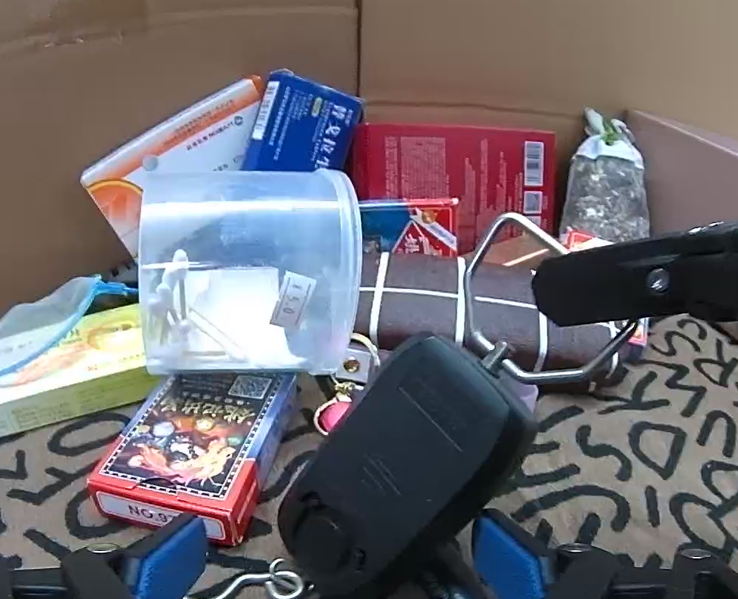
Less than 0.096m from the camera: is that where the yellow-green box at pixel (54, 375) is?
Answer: no
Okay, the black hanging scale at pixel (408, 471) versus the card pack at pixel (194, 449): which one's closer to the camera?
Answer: Should be the black hanging scale.
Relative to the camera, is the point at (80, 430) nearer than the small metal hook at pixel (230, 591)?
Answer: no
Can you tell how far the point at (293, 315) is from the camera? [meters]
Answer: Its depth is about 0.209m.
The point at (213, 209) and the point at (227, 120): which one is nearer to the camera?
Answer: That would be the point at (213, 209).
